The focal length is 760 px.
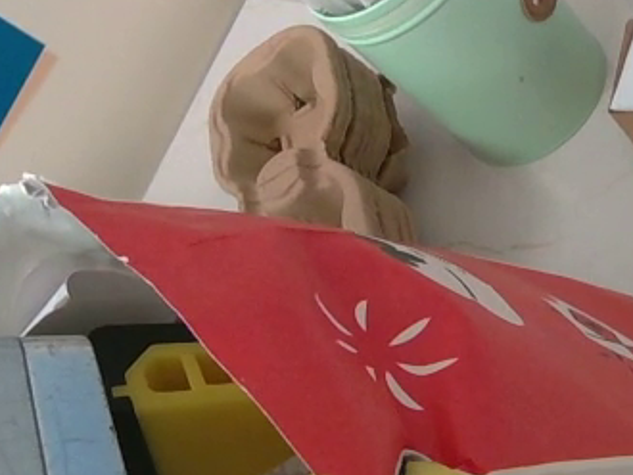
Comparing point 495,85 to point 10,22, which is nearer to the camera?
point 495,85

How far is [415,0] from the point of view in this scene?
353 millimetres

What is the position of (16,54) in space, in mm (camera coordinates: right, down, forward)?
(-293, -180, 761)

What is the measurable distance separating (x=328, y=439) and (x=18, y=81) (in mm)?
767

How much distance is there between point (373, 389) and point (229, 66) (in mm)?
712

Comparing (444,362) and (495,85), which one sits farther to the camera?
(495,85)

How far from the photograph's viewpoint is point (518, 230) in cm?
43.8

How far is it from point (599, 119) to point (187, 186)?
414 mm

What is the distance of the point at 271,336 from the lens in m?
0.09

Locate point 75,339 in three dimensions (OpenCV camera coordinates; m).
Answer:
(-0.033, 0.014, 0.106)

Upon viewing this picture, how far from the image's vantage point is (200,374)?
7.20 inches

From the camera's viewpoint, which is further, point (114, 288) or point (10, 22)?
point (10, 22)

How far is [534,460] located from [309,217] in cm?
35.1

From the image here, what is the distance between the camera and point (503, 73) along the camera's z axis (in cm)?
39.5

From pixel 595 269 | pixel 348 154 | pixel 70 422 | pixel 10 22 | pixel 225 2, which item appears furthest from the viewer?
pixel 225 2

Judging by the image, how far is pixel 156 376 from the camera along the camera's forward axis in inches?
7.14

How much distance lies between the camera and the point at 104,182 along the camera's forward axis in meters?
0.84

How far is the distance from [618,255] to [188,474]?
0.28 meters

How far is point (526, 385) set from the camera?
110 mm

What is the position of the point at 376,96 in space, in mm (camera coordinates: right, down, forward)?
(39, -89, 474)

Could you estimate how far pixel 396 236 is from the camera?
41.1cm

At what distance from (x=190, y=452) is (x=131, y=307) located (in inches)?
1.53

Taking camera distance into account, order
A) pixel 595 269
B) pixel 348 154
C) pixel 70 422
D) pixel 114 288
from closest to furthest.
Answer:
pixel 70 422 → pixel 114 288 → pixel 595 269 → pixel 348 154
